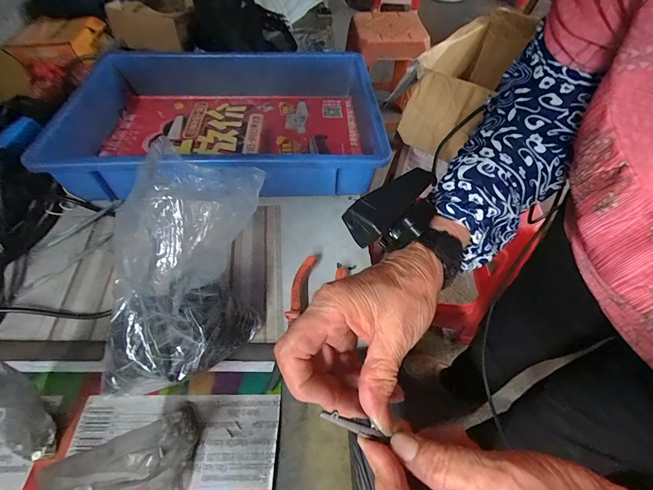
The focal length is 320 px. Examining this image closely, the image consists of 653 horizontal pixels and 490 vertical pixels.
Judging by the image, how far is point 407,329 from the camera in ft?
0.62

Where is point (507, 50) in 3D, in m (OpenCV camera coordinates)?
(0.387, -0.414, 0.679)

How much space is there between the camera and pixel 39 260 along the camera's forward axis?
1.239ft

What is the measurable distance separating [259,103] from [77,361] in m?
0.49

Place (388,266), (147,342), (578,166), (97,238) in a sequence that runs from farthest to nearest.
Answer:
(97,238) → (147,342) → (578,166) → (388,266)

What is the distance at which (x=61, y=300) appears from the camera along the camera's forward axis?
351 mm

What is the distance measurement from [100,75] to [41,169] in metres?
0.27

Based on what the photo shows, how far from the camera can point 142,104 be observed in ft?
1.86

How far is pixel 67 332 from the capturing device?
329mm

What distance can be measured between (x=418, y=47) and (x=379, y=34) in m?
0.17

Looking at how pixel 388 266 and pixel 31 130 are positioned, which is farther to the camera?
pixel 31 130

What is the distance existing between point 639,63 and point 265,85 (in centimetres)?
54.4

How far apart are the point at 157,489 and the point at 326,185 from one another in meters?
0.35

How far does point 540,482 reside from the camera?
13.6cm

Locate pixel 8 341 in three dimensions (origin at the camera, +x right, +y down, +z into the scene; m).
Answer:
(-0.322, 0.097, 0.323)

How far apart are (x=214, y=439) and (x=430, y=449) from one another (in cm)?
19.8

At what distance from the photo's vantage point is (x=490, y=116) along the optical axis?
29.9 centimetres

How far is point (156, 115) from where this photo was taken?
54.7 centimetres

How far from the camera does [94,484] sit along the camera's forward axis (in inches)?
7.62

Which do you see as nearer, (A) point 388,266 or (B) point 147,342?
(A) point 388,266

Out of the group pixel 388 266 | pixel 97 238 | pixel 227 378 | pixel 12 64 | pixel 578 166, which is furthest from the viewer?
pixel 12 64

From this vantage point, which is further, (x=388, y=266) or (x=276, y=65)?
(x=276, y=65)

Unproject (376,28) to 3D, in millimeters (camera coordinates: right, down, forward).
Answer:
(205, -880, 1294)
